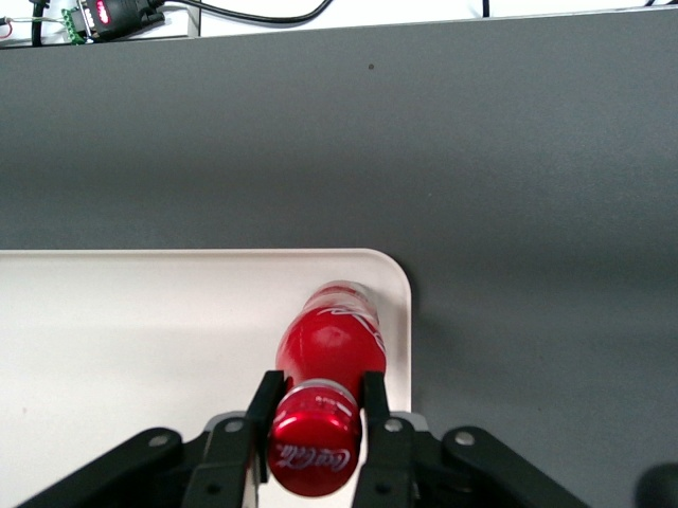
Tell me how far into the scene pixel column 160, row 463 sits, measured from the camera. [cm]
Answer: 9.8 cm or so.
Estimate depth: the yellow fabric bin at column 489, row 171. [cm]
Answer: I can't see the yellow fabric bin here.
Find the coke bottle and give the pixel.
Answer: column 328, row 359
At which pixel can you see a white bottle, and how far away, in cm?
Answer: I don't see the white bottle anywhere in the frame.
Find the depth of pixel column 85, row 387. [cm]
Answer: 31.7 cm.
